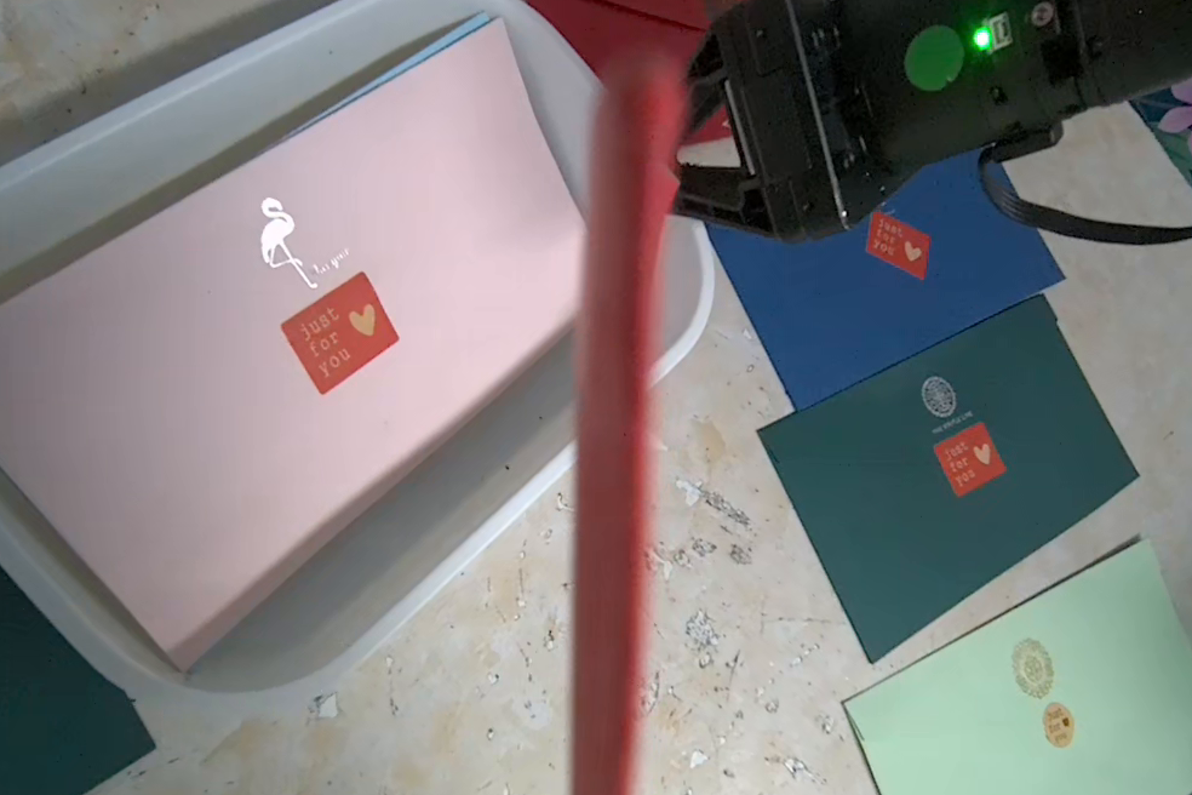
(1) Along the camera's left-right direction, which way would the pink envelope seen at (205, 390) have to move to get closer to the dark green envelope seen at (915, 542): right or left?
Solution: right
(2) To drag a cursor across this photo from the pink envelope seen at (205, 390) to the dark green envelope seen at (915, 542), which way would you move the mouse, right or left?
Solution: right
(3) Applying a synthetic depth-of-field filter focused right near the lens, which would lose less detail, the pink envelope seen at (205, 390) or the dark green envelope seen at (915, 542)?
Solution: the pink envelope
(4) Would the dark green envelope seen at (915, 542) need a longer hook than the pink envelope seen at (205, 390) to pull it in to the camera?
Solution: yes
